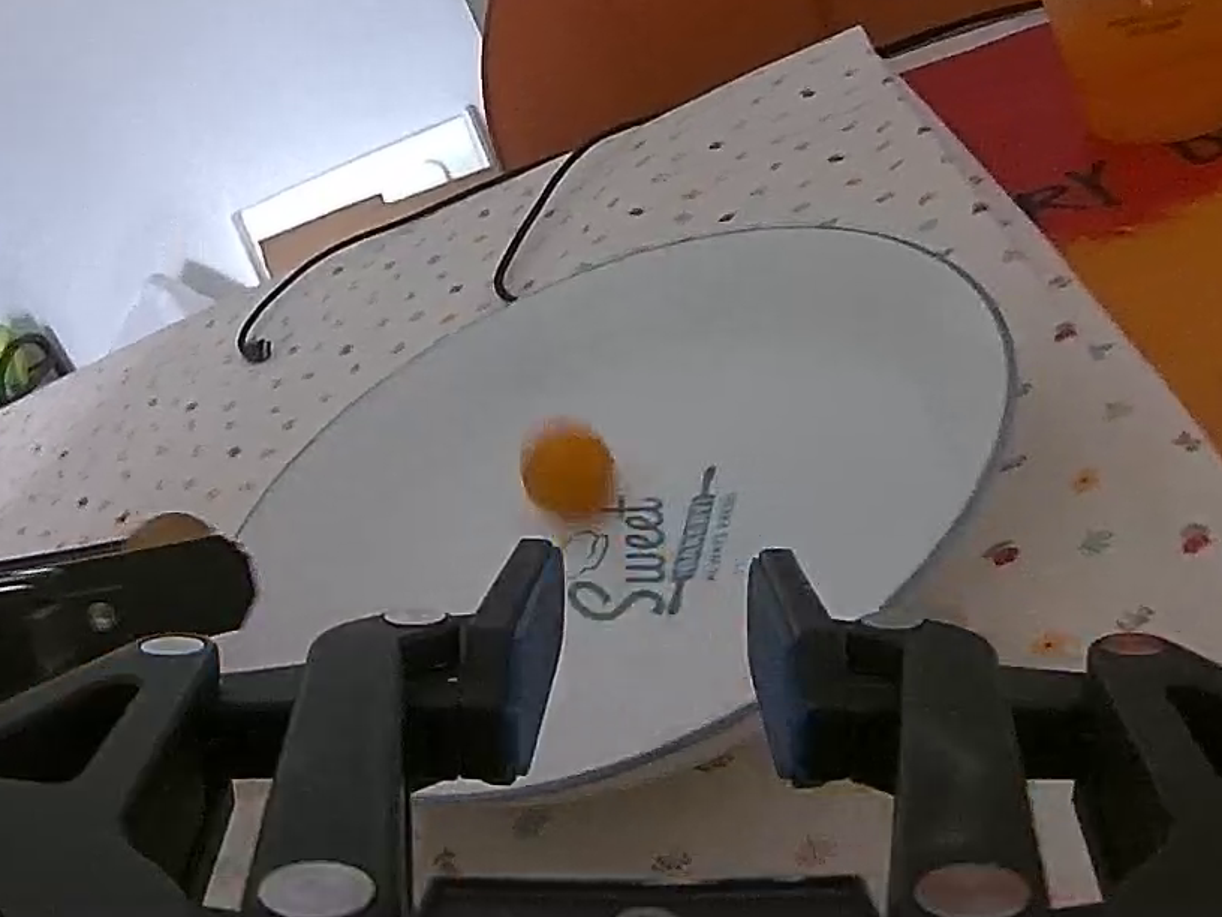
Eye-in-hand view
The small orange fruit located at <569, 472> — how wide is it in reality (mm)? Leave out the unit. 25
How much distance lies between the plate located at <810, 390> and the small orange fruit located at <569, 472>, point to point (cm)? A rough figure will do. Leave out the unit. 7
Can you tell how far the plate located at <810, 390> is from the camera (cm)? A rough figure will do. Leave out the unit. 29
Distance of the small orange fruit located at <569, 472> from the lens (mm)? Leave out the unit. 292
